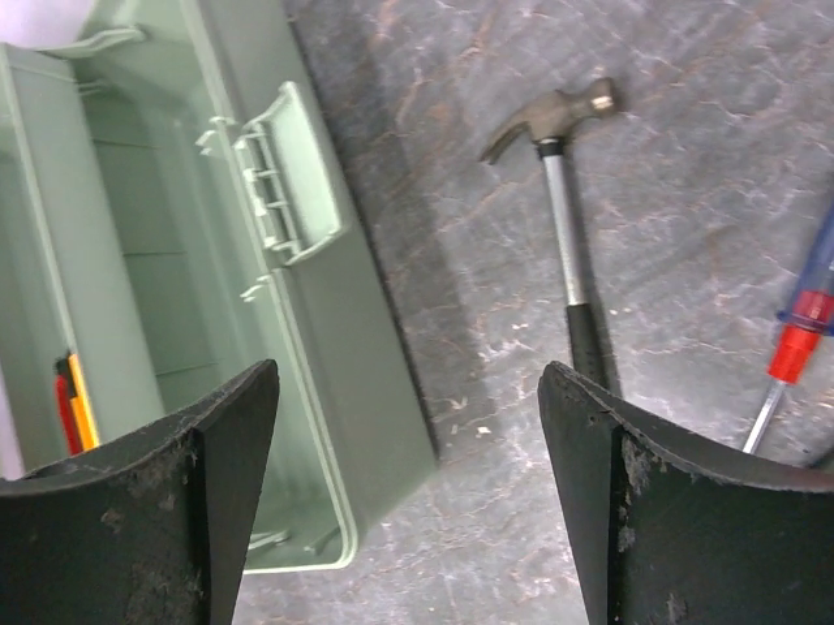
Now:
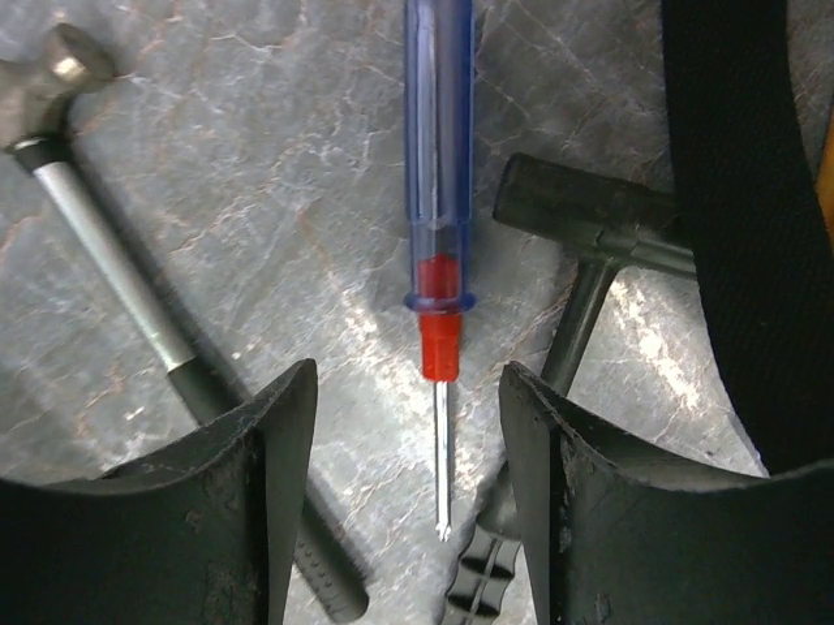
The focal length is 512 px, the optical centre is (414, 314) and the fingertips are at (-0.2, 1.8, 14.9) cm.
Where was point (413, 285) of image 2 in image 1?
[791, 305]
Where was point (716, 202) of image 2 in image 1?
out of view
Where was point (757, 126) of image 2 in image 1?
out of view
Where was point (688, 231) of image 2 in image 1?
out of view
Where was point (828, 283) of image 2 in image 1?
out of view
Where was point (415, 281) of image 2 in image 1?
[794, 302]
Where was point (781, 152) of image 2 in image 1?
out of view
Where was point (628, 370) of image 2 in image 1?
out of view
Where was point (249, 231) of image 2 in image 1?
[665, 232]
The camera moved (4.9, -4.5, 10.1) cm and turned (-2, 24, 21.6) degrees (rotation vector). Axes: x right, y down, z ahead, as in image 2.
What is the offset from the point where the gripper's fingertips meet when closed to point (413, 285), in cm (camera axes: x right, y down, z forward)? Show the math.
Match in image 1: (791, 305)
Lens distortion: small
Corrected for the turn = (791, 305) rotated by (2, -24, -21.6) degrees = (505, 211)
Parallax in x = 505 - 413 = 92 px
Pixels from centre = 505 - 414 = 91 px
Depth = (focal length × move right - pixels from centre × move ahead) / parallax = (512 × 4.9 - 91 × 10.1) / 92 = (2508.8 - 919.1) / 92 = 1589.7 / 92 = 17.3 cm
Right of the camera = (x - centre x) × depth / focal length = (413 - 414) × 17.3 / 512 = 0.0 cm
Down from the camera = (y - centre y) × depth / focal length = (285 - 314) × 17.3 / 512 = -1.0 cm
Offset = (right, down, depth) - fingertips = (0.0, -1.0, 17.3) - (-0.2, 1.8, 14.9) = (0.2, -2.8, 2.4) cm
If I closed now, would that point be between the fingertips? no
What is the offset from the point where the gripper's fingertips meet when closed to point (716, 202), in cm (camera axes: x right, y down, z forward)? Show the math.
Match in image 1: out of view, so can't triangulate
Estimated depth ≈ 14.1 cm
Right of the camera = (x - centre x) × depth / focal length = (716 - 414) × 14.1 / 512 = 8.3 cm
Down from the camera = (y - centre y) × depth / focal length = (202 - 314) × 14.1 / 512 = -3.1 cm
Offset = (right, down, depth) - fingertips = (8.3, -3.1, 14.1) - (-0.2, 1.8, 14.9) = (8.5, -4.9, -0.8) cm
If I closed now, would that point be between the fingertips? no
